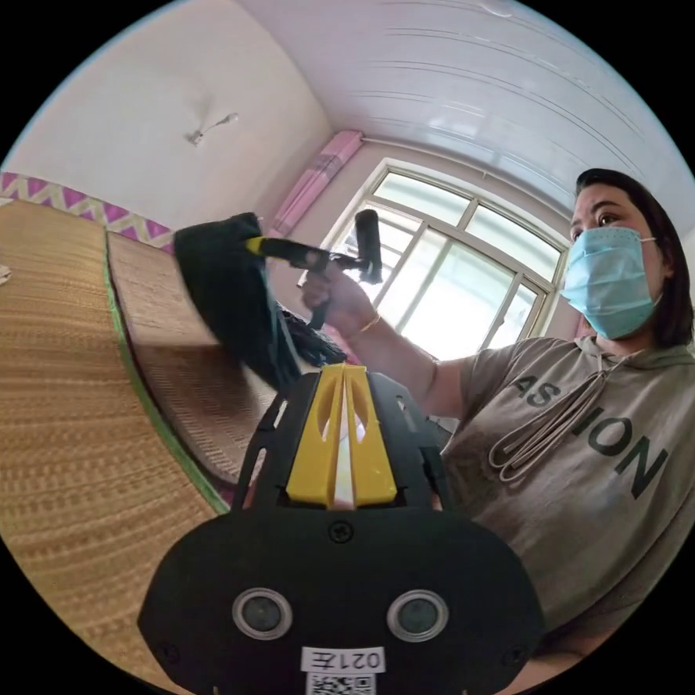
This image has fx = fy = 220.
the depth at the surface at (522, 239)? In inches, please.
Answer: 71.2 inches
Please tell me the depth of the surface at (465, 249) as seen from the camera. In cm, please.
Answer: 202.1 centimeters
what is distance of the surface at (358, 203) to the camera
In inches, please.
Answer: 93.2 inches
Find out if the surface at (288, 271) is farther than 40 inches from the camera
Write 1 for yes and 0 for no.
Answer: 1
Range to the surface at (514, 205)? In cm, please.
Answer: 167.9 centimeters
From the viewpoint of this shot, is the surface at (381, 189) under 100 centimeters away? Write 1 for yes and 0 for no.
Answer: 0
